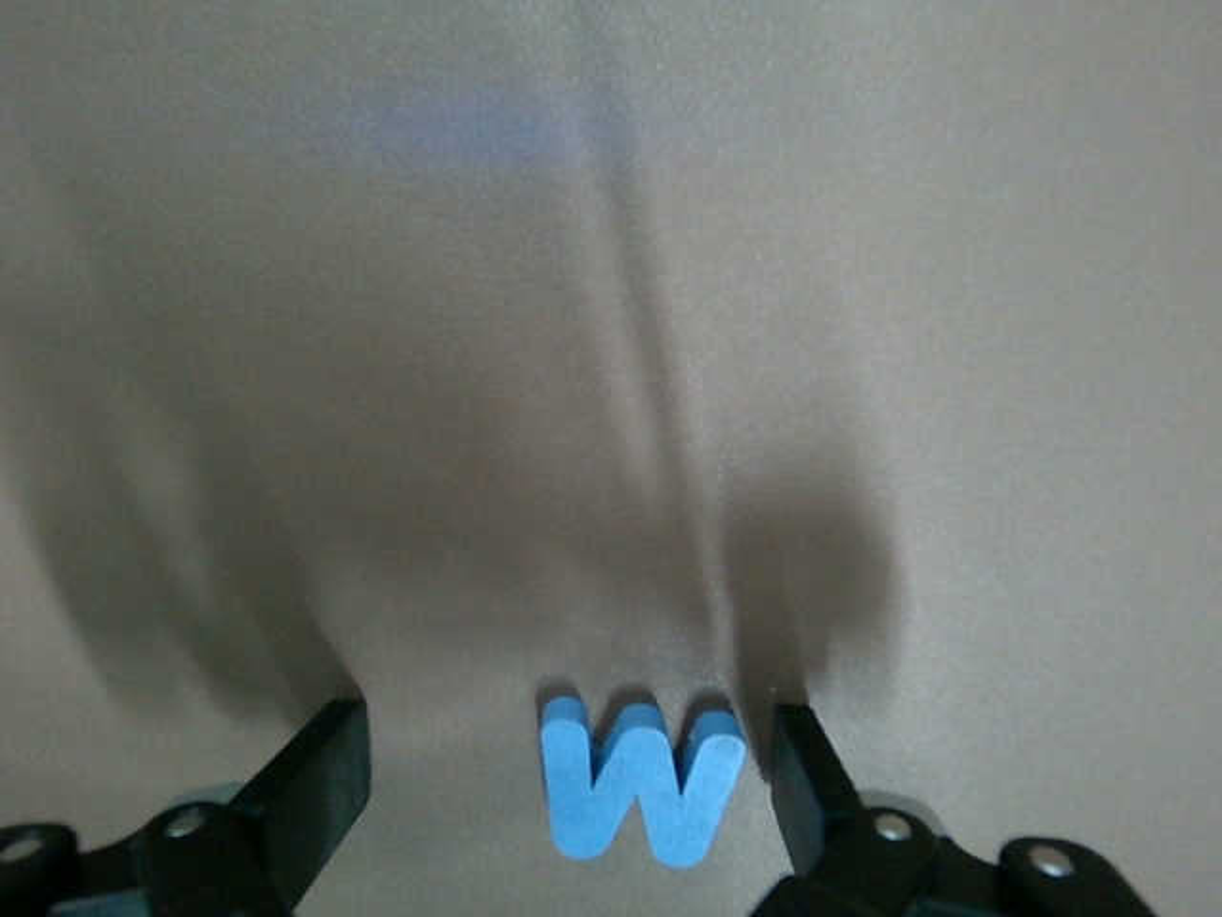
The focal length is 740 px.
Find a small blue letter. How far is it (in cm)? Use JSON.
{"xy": [592, 782], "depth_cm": 14.1}
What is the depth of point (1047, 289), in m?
0.122
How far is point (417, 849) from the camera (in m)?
0.152
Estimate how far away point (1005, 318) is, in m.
0.123
